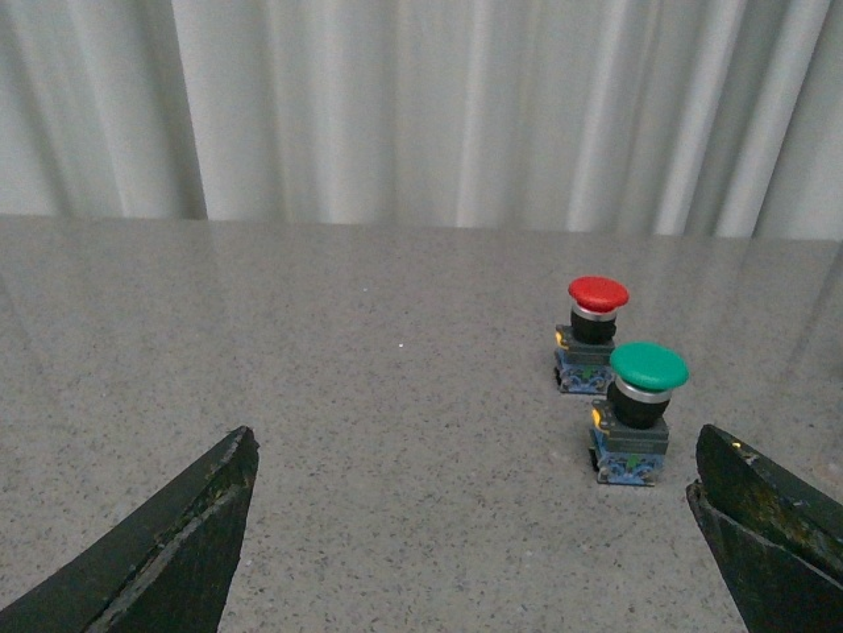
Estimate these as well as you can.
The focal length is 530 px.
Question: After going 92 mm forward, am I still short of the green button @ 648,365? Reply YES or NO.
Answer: YES

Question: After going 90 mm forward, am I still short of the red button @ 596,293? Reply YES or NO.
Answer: YES

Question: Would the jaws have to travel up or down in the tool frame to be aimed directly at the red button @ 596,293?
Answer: down

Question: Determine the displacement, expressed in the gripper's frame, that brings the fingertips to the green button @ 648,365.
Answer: 10.6 cm to the right; 8.0 cm down; 14.0 cm forward

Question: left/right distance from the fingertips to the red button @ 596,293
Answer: 10.3 cm to the right

